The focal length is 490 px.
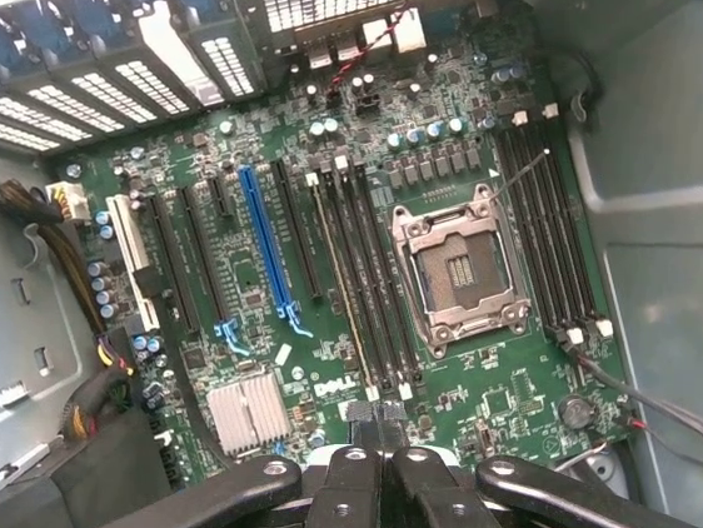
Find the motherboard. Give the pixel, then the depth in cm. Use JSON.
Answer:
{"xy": [330, 268], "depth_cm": 32.2}

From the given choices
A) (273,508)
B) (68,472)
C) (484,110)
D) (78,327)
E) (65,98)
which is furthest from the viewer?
(484,110)

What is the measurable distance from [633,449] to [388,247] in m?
0.231

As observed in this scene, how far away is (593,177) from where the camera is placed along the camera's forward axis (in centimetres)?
31.7

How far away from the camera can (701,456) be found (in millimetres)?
276

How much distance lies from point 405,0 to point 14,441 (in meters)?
0.303

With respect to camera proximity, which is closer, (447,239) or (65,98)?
(65,98)

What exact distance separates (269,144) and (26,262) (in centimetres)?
15.5

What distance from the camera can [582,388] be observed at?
1.098 ft

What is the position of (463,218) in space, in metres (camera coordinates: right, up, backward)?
(0.073, 0.030, -0.321)

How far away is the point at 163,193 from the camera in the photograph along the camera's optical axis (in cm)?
31.6

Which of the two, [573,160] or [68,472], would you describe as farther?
[573,160]

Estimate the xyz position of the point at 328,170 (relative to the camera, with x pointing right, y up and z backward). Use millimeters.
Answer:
(-14, 57, -302)

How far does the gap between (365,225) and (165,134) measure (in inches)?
5.56

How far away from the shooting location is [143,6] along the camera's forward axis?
20.4cm

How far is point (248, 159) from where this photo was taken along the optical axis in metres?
0.317

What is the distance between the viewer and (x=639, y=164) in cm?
26.9

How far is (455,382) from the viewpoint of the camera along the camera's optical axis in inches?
12.98
